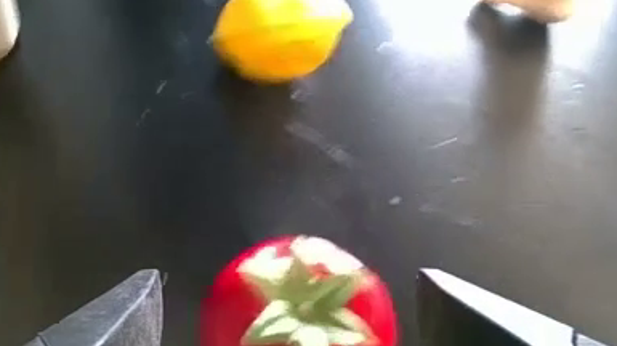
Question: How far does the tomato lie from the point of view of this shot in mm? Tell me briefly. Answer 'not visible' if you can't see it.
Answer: I'd say 153 millimetres.

